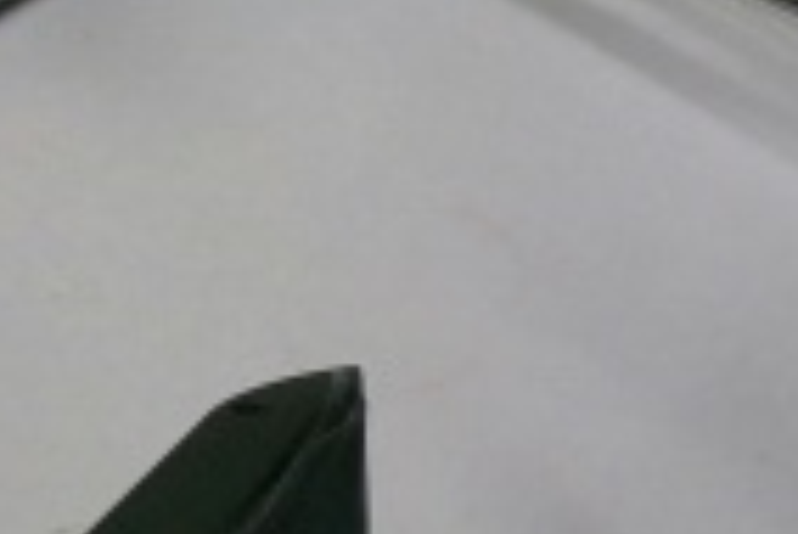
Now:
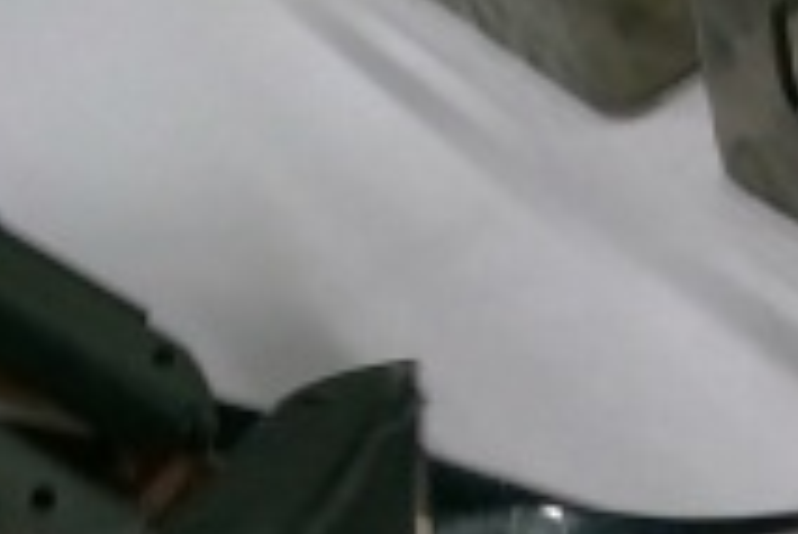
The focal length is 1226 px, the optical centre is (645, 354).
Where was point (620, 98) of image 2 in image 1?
out of view
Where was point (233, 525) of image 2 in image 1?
on the gripper
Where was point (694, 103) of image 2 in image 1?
out of view
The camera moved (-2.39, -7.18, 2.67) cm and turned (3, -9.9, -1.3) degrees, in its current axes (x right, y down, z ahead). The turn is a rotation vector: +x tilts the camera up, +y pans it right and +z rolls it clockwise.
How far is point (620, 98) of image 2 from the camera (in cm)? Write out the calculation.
In image 1: out of view, so can't triangulate
Depth by eye ≈ 29.3 cm
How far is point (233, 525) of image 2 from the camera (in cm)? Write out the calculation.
In image 1: it moves with the camera, so can't triangulate
Depth by eye ≈ 7.1 cm
